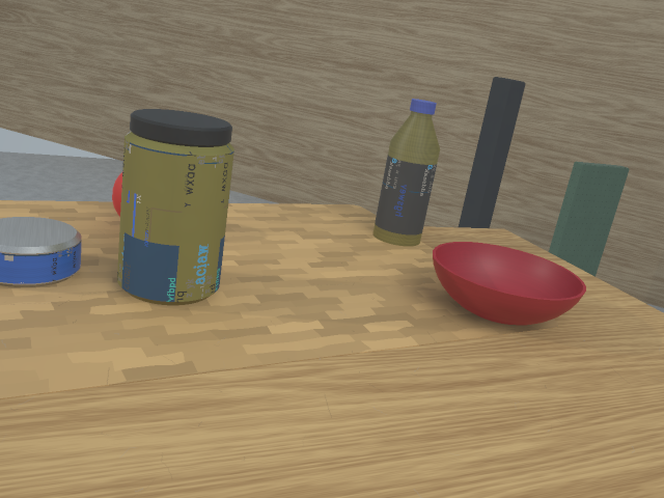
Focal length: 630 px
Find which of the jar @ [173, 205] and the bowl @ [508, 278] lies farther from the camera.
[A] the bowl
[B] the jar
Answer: A
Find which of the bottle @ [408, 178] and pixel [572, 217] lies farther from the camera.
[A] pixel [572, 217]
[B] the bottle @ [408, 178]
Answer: A
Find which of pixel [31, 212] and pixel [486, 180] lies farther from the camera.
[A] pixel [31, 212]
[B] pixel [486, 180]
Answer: B
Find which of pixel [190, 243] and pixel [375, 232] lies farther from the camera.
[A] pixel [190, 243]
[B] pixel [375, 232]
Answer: B
